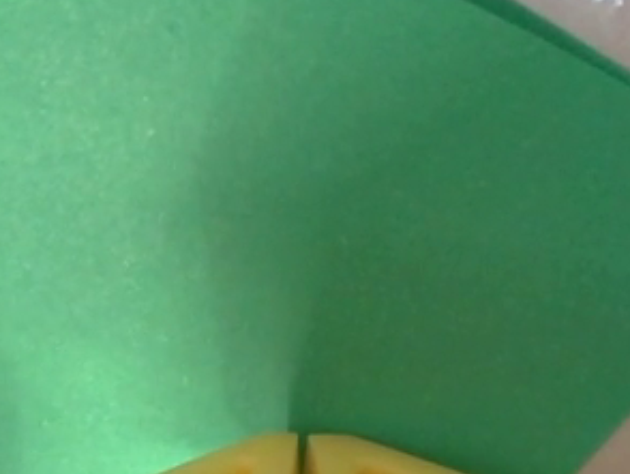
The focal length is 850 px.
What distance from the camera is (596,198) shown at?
68 mm

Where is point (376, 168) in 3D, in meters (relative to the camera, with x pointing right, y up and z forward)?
(0.005, 0.006, 0.075)

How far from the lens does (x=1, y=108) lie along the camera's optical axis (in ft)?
0.291

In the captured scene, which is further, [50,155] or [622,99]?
[50,155]

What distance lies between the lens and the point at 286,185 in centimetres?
7.9

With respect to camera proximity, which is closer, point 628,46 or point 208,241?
point 628,46

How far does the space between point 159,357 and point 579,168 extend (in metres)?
0.050

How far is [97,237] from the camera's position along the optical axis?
3.57 inches

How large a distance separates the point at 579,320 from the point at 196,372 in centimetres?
4.1

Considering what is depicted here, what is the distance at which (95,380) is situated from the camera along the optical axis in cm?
10.0

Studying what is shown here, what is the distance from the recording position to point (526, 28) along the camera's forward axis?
0.218 feet

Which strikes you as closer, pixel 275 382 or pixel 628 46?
pixel 628 46

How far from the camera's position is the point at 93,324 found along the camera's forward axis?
9.6 cm

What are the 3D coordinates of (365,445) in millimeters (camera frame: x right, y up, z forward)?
(5, -21, 87)

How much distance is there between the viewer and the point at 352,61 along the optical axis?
0.072 m

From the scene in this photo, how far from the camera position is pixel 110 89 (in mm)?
82

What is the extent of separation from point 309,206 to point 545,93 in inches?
0.95

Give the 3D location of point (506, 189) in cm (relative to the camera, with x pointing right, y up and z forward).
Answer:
(1.6, 0.4, 7.1)

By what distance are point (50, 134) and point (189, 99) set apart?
0.018m

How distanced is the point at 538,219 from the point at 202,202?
3.3 cm

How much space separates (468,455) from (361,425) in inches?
0.43
